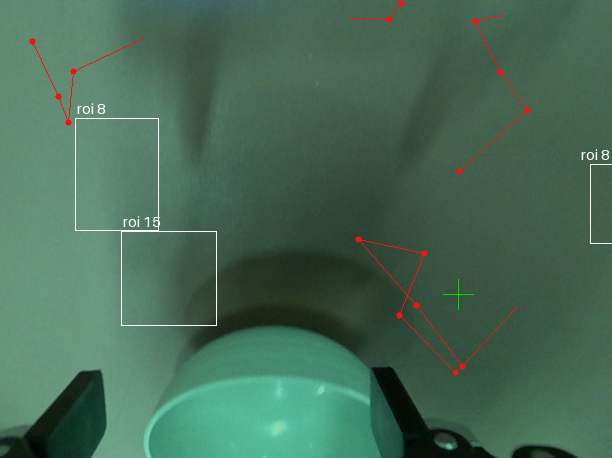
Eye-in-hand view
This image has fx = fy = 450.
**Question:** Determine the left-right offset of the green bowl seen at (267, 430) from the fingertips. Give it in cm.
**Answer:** right: 1.0 centimeters

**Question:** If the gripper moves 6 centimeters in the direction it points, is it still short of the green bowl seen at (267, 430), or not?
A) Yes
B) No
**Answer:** A) Yes

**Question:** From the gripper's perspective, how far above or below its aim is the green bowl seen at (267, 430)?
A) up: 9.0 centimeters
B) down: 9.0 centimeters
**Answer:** B) down: 9.0 centimeters

